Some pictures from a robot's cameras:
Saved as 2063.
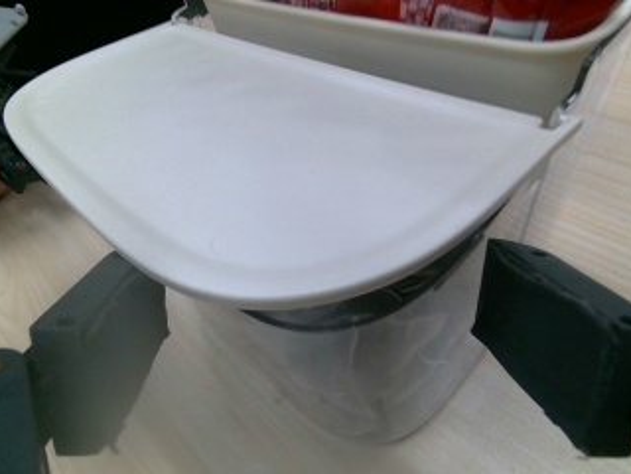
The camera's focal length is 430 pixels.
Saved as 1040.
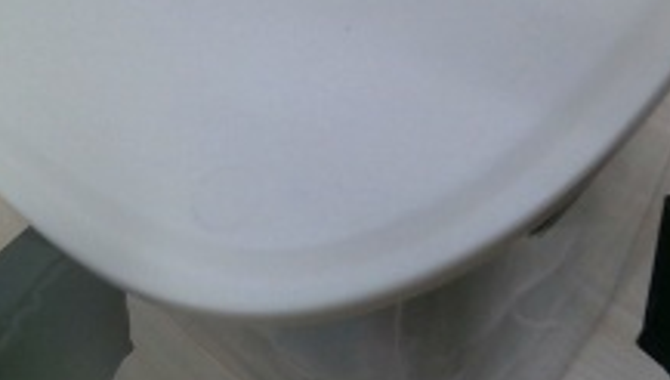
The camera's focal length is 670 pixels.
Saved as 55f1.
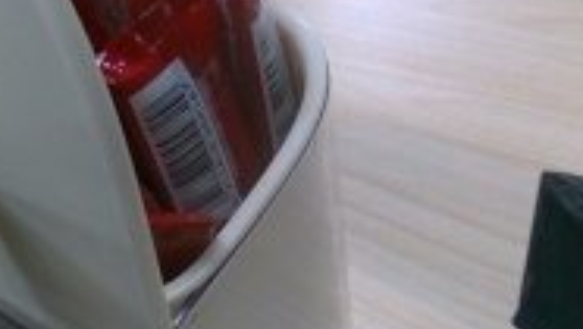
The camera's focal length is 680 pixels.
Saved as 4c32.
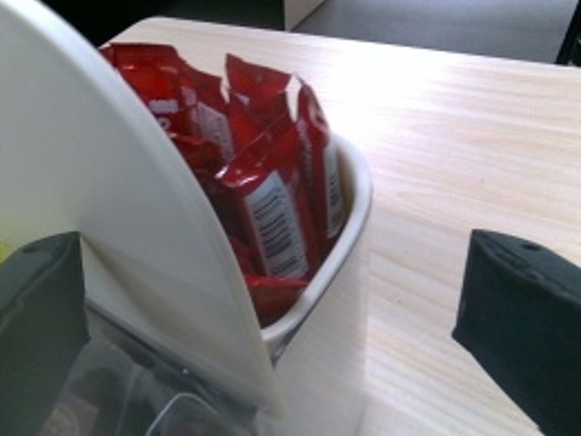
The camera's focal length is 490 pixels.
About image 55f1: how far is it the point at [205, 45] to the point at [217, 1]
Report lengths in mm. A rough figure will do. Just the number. 8
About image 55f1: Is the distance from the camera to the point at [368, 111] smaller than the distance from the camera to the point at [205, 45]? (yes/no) No
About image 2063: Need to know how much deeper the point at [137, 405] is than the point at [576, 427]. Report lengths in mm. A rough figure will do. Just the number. 133
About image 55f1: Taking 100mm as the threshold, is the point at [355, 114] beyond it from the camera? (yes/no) Yes
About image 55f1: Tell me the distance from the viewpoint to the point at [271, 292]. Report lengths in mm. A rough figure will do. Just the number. 119
